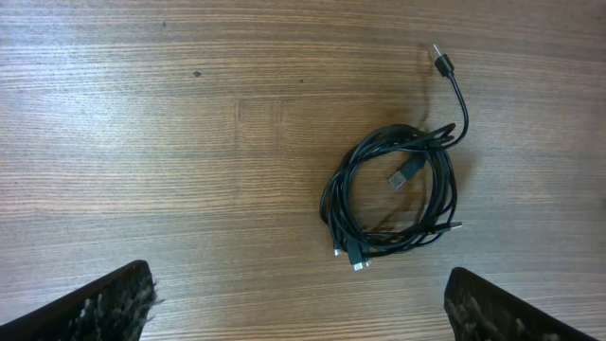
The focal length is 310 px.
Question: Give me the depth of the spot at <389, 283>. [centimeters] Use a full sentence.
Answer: Looking through the camera, the spot at <389, 283> is about 32.4cm away.

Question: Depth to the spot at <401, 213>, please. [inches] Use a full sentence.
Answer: The distance from the camera to the spot at <401, 213> is 12.2in.

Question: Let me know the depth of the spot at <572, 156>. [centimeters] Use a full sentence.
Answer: The spot at <572, 156> lies at roughly 33.1cm from the camera.

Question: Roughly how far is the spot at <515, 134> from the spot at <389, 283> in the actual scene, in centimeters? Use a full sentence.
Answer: The estimated distance from the spot at <389, 283> to the spot at <515, 134> is 20.2cm.

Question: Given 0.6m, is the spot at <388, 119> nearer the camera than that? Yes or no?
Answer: yes

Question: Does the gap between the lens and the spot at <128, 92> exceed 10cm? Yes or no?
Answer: yes

